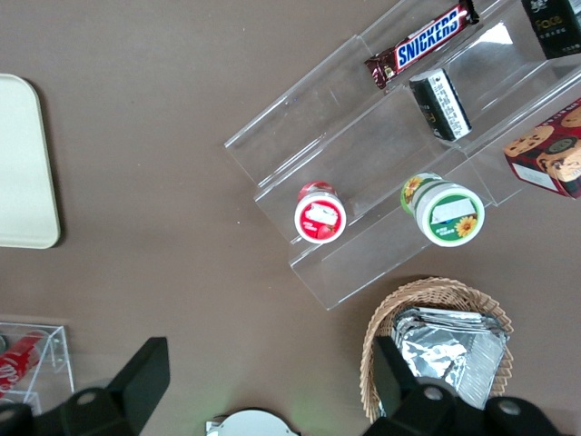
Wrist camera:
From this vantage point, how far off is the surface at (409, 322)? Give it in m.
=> About 0.512 m.
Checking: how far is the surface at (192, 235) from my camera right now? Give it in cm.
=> Roughly 56.7 cm.
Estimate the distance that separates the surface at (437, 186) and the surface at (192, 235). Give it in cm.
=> Around 39.0 cm.
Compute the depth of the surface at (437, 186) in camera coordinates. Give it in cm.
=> 31.8 cm, roughly.
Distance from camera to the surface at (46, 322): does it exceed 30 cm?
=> yes
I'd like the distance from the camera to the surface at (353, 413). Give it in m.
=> Around 0.665 m.
